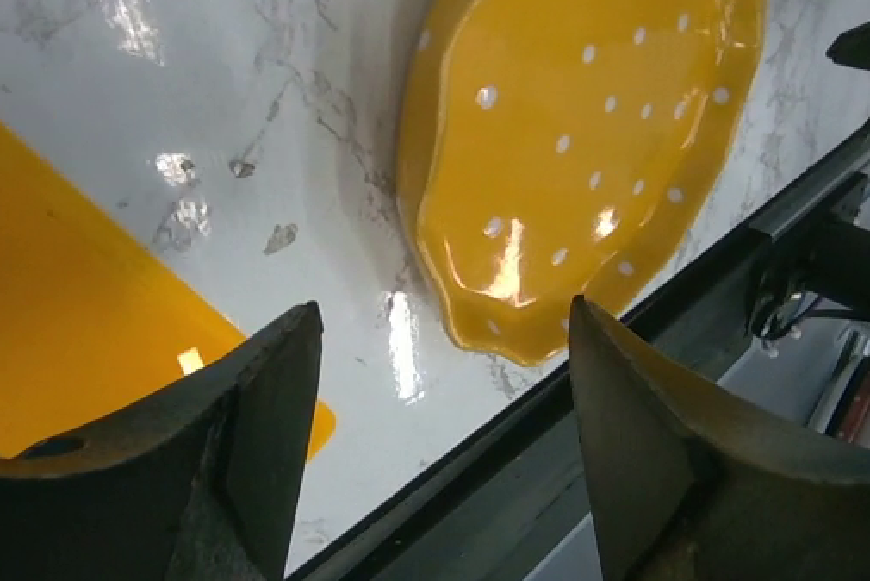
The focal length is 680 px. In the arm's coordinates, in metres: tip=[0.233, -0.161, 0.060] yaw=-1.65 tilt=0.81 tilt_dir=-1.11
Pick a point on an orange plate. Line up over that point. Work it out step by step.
Orange plate: pixel (586, 64)
Spot straight below the gripper: (301, 224)
Error right in the image ≈ 0.111 m
Error up in the image ≈ 0.027 m
Image right, in the arm's axes = (cos(yaw), sin(yaw)) = (cos(-1.65), sin(-1.65)) = (-0.079, -0.997)
Image up, in the arm's axes = (-sin(yaw), cos(yaw)) = (0.997, -0.079)
Move = error right · image right + error up · image up = 0.111 · (-0.079, -0.997) + 0.027 · (0.997, -0.079) = (0.018, -0.113) m
Goal = tip + move = (0.233, -0.161) + (0.018, -0.113) = (0.251, -0.274) m
Length of the move = √(0.018² + (-0.113)²) = 0.114 m
Lined up to begin with (within 0.02 m)? 0.114 ≥ 0.02, so no
